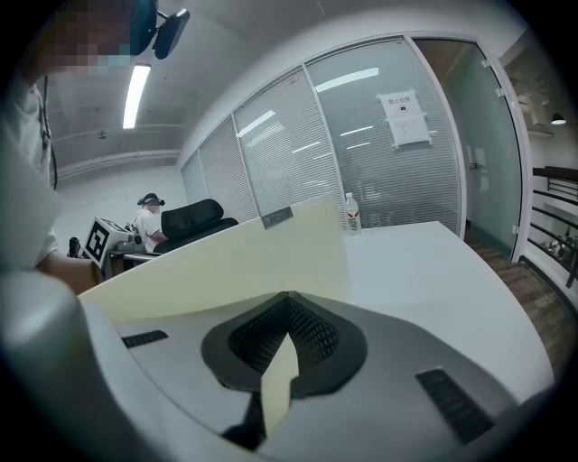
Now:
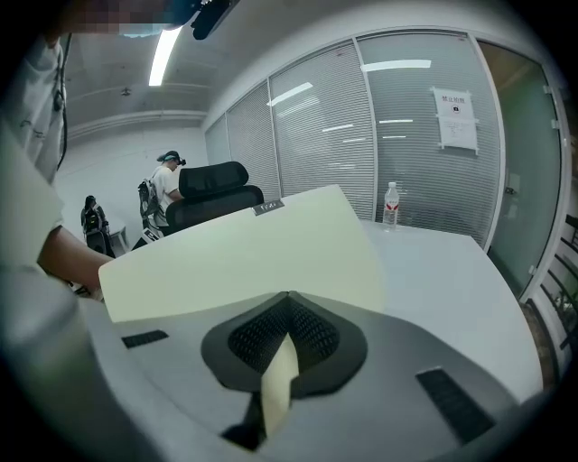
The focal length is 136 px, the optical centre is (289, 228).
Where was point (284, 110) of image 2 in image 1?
[252, 139]
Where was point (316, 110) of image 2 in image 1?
[281, 134]
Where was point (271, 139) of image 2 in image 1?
[243, 169]
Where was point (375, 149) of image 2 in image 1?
[335, 163]
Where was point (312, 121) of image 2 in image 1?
[279, 145]
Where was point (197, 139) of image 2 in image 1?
[174, 176]
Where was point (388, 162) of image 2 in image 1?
[351, 172]
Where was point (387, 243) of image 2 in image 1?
[355, 247]
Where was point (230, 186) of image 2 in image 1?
[208, 222]
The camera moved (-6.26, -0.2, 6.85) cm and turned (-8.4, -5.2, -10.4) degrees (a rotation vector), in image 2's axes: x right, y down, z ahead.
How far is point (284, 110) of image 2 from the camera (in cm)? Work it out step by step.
Same point in image 1: (252, 139)
Lens distortion: too large to triangulate
Estimated depth ≈ 122.9 cm
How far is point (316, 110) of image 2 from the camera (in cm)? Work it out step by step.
Same point in image 1: (281, 134)
Lens distortion: too large to triangulate
Estimated depth ≈ 104.9 cm
